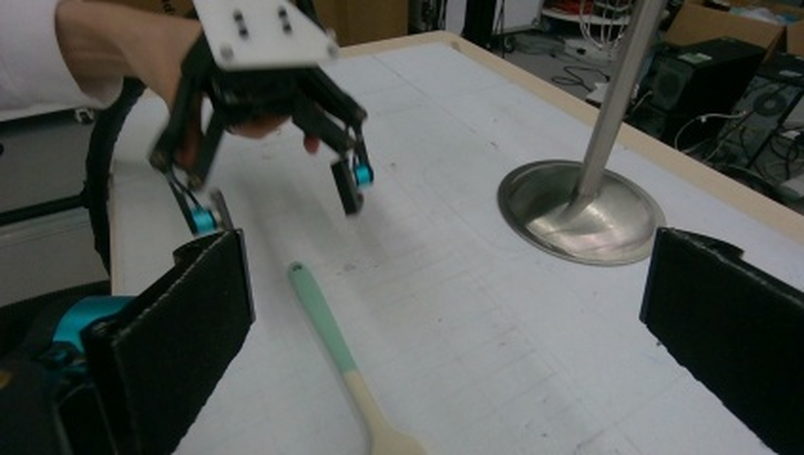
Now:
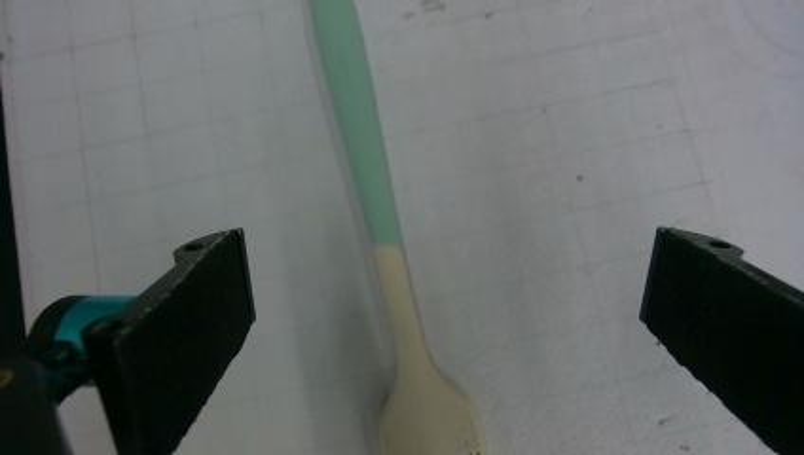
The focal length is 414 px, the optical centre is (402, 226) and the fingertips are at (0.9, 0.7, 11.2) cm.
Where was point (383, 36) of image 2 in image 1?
[328, 284]
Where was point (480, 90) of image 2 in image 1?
[380, 295]
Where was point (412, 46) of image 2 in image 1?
[343, 285]
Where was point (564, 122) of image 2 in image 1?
[424, 298]
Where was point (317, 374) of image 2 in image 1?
out of view
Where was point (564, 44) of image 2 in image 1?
[414, 268]
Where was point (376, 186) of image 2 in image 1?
[337, 346]
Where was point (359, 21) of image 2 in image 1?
[315, 281]
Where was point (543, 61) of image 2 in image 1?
[407, 277]
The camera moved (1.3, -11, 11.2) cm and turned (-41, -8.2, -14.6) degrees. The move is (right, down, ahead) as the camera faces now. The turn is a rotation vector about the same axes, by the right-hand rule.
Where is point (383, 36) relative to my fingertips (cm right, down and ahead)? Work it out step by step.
Match in image 1: (328, 284)
Lens distortion: small
With the camera's turn undone = (328, 284) rotated by (41, 8.2, 14.6) degrees = (411, -56)
Parallax in y = -56 - 36 = -92 px
Pixels from centre = -56 - 226 = -282 px
Depth = (focal length × move down - pixels from centre × move ahead) / parallax = (414 × (-11) - (-282) × 11.2) / (-92) = (-4554 - (-3158.4)) / (-92) = -1395.6 / (-92) = 15.2 cm
Right of the camera = (x - centre x) × depth / focal length = (383 - 402) × 15.2 / 414 = -0.7 cm
Down from the camera = (y - centre y) × depth / focal length = (36 - 226) × 15.2 / 414 = -7.0 cm
From the fingertips = (right, down, depth) - fingertips = (-0.7, -7.0, 15.2) - (0.9, 0.7, 11.2) = (-1.6, -7.7, 4.0) cm
Between the fingers? no
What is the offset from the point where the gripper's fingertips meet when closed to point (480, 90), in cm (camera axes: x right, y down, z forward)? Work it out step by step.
Match in image 1: (380, 295)
Lens distortion: small
With the camera's turn undone = (380, 295) rotated by (41, 8.2, 14.6) degrees = (467, -26)
Parallax in y = -26 - 90 = -116 px
Pixels from centre = -26 - 226 = -252 px
Depth = (focal length × move down - pixels from centre × move ahead) / parallax = (414 × (-11) - (-252) × 11.2) / (-116) = (-4554 - (-2822.4)) / (-116) = -1731.6 / (-116) = 14.9 cm
Right of the camera = (x - centre x) × depth / focal length = (480 - 402) × 14.9 / 414 = 2.8 cm
Down from the camera = (y - centre y) × depth / focal length = (90 - 226) × 14.9 / 414 = -4.9 cm
From the fingertips = (right, down, depth) - fingertips = (2.8, -4.9, 14.9) - (0.9, 0.7, 11.2) = (1.9, -5.6, 3.7) cm
Between the fingers? no
